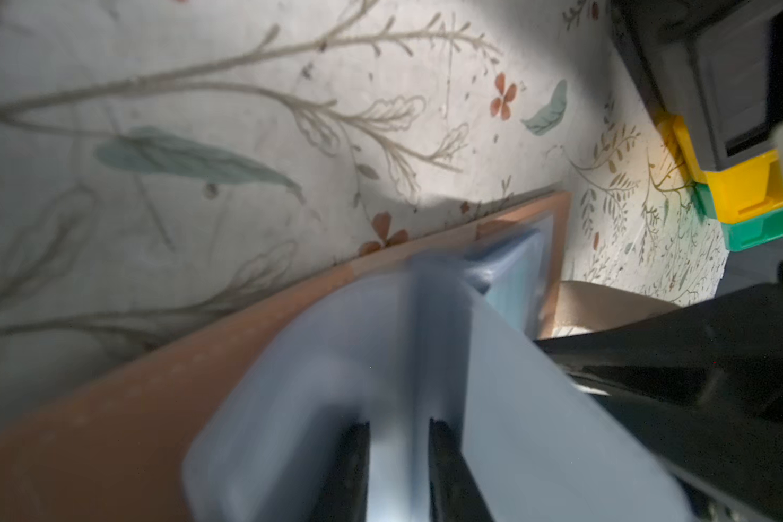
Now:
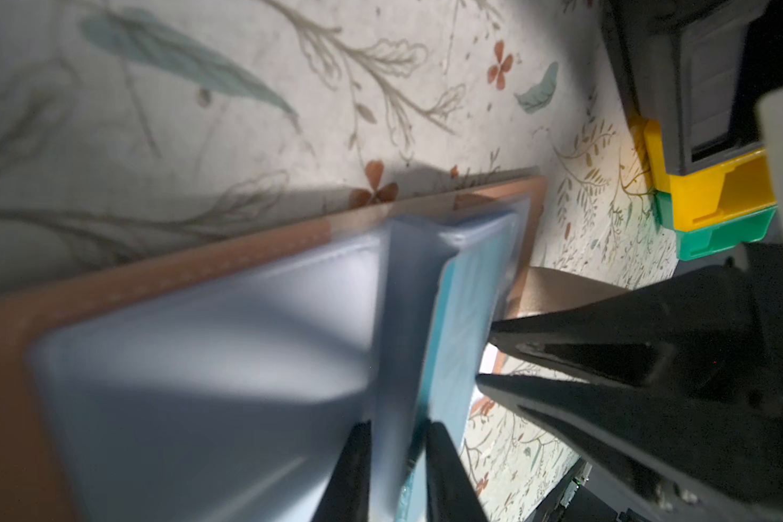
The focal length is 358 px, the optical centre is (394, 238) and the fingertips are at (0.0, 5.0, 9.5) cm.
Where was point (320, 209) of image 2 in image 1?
[329, 267]
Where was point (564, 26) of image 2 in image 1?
[569, 43]
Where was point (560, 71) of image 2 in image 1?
[570, 87]
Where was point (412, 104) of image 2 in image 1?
[414, 153]
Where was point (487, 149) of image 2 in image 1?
[497, 179]
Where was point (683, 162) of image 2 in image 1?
[717, 158]
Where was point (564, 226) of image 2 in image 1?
[592, 237]
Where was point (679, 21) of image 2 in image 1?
[693, 26]
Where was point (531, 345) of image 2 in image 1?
[569, 365]
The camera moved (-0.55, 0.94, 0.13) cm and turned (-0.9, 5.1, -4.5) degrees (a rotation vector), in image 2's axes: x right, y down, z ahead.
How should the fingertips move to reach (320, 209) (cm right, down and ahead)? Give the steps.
Same point in image 1: (329, 267)
Lens distortion: small
With the camera's turn undone = (329, 267) rotated by (0.9, -5.1, 4.5) degrees = (294, 255)
Parallax in y = 255 - 209 = 46 px
Pixels from centre = 255 - 238 = 17 px
Depth = (focal length * move down - pixels from centre * move ahead) / parallax = (358 * 0.94 - 17 * 0.13) / 46 = (336.52 - 2.21) / 46 = 334.31 / 46 = 7.3 cm
Right of the camera = (x - centre x) * depth / focal length = (320 - 394) * 7.3 / 358 = -1.5 cm
Down from the camera = (y - centre y) * depth / focal length = (209 - 238) * 7.3 / 358 = -0.6 cm
Offset = (right, down, depth) - fingertips = (-1.5, -0.6, 7.3) - (0.0, 5.0, 9.5) = (-1.5, -5.6, -2.2) cm
If I closed now, would that point be between the fingertips? no
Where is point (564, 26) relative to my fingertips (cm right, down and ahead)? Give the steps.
Same point in image 1: (569, 43)
Lens distortion: small
With the camera's turn undone = (569, 43) rotated by (0.9, -5.1, 4.5) degrees = (547, 56)
Parallax in y = 56 - 26 = 30 px
Pixels from centre = 56 - 238 = -182 px
Depth = (focal length * move down - pixels from centre * move ahead) / parallax = (358 * 0.94 - (-182) * 0.13) / 30 = (336.52 - (-23.66)) / 30 = 360.18 / 30 = 12.0 cm
Right of the camera ~ 5.7 cm
Down from the camera ~ -6.7 cm
Offset = (right, down, depth) - fingertips = (5.7, -6.7, 12.0) - (0.0, 5.0, 9.5) = (5.7, -11.7, 2.5) cm
If I closed now, would that point be between the fingertips? no
